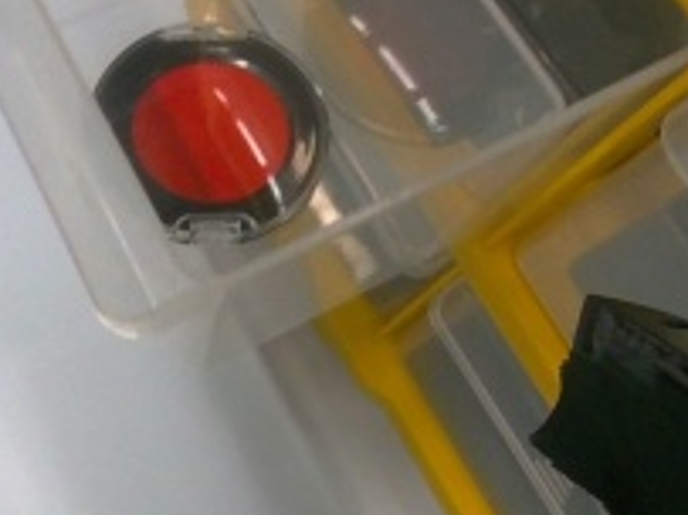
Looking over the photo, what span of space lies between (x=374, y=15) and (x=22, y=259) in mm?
177

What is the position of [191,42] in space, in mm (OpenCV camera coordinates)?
(-41, -58, 196)

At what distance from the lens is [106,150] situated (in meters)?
0.104

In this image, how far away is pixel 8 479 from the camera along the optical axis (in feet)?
0.838

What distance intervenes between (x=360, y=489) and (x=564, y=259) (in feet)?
0.474

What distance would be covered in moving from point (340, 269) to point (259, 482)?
16.9 cm

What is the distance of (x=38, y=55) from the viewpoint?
107mm

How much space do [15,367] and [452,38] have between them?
0.201 m

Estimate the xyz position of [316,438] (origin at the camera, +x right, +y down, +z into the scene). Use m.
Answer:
(-0.011, 0.072, 0.292)

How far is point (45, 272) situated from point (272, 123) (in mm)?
145

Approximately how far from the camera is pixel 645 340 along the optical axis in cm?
8.9

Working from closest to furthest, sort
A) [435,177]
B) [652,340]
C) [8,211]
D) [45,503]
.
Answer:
[652,340], [435,177], [45,503], [8,211]

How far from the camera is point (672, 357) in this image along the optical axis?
0.086 metres

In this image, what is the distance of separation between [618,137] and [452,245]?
0.058 meters

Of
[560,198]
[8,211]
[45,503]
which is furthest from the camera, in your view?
[8,211]

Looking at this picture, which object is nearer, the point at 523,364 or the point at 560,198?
the point at 560,198

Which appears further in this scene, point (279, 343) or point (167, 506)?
point (279, 343)

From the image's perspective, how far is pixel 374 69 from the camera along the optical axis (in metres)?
0.204

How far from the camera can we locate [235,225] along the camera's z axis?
18.2 centimetres

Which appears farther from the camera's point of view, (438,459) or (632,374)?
(438,459)

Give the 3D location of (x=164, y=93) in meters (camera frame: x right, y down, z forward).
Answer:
(-0.047, -0.043, 0.189)

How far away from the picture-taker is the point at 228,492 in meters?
0.276

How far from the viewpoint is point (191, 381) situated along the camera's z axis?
28.7 cm
